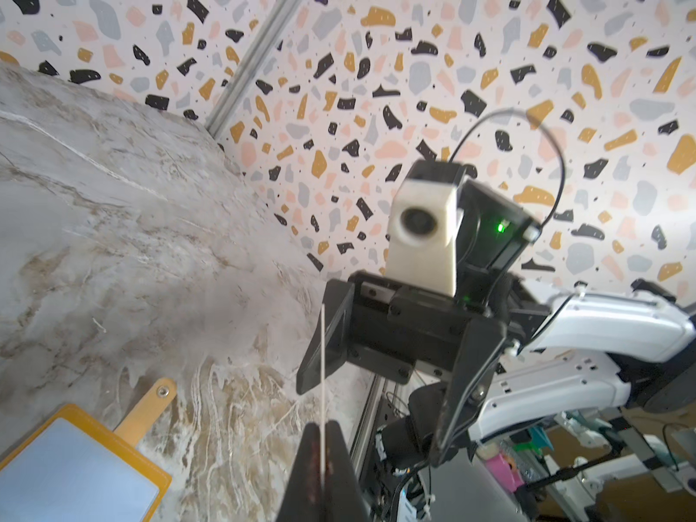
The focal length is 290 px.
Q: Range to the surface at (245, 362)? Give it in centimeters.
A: 37.6
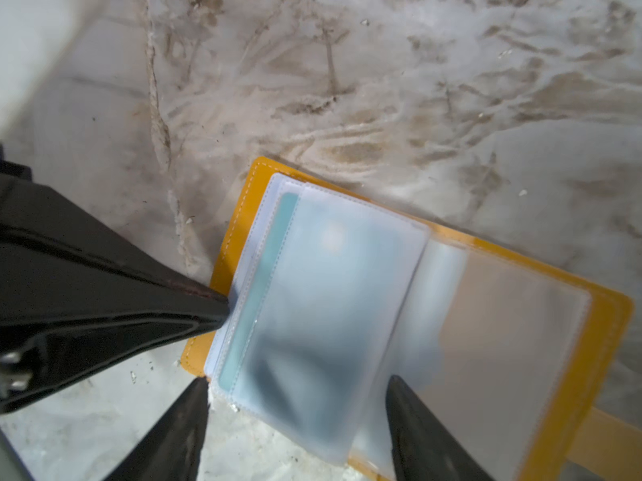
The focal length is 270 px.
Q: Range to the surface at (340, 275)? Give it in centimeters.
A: 11.4
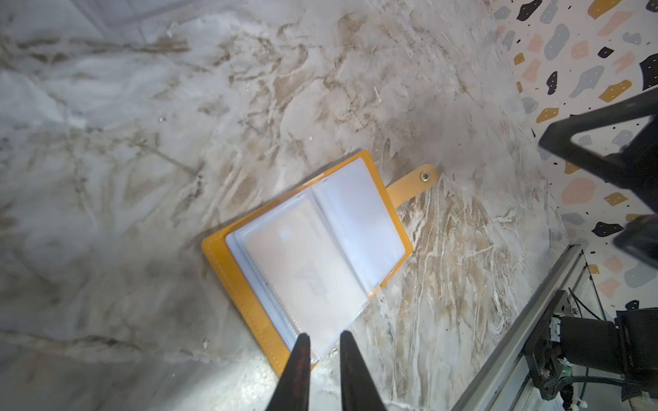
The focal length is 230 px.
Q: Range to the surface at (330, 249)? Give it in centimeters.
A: 17.0
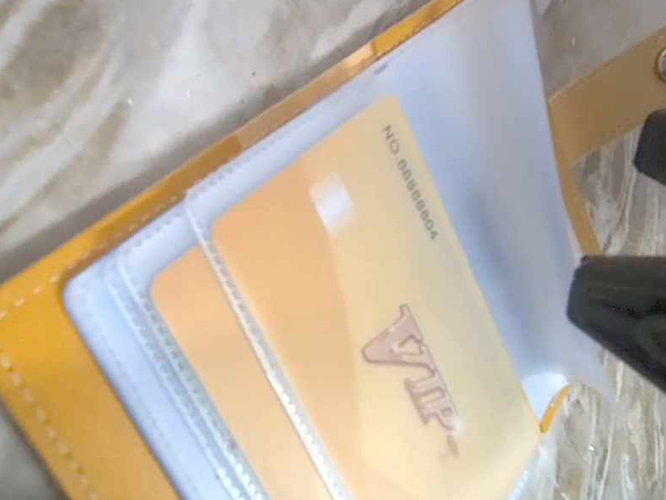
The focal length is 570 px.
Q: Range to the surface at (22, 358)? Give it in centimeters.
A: 7.5
